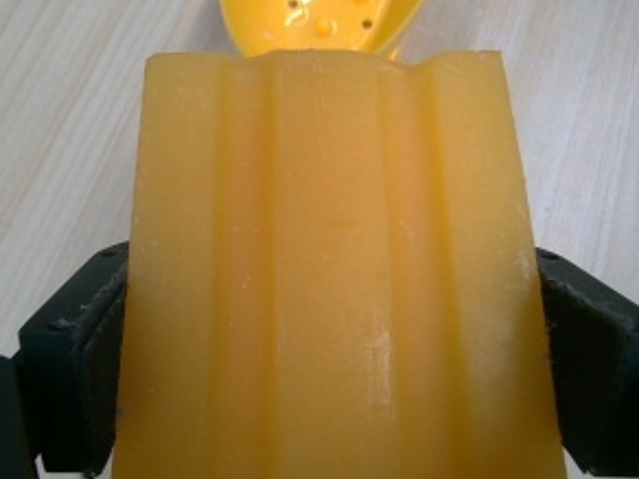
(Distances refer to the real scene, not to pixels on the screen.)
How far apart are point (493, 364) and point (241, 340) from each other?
40mm

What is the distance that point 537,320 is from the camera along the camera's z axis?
7.9 centimetres

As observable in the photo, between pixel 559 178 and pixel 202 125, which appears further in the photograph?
pixel 559 178

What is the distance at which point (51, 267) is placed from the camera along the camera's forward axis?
0.194m

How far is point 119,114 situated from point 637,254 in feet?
0.742

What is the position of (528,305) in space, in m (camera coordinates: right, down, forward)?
(0.033, 0.011, 0.079)

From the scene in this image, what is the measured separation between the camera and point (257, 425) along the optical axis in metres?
0.072

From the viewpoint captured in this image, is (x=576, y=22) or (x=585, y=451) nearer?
(x=585, y=451)

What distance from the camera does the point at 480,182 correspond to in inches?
3.27

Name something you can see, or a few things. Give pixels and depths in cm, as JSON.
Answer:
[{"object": "block", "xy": [331, 281], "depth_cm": 7.7}]

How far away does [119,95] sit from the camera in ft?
0.693

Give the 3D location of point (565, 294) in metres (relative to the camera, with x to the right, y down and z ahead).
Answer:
(0.039, 0.009, 0.078)

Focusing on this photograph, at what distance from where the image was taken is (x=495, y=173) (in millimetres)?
84

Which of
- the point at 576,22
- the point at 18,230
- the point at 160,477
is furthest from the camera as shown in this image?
the point at 576,22

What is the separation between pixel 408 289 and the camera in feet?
0.257

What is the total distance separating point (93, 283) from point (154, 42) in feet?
0.592

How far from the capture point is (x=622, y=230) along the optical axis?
0.654ft

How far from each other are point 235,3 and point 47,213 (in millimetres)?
121
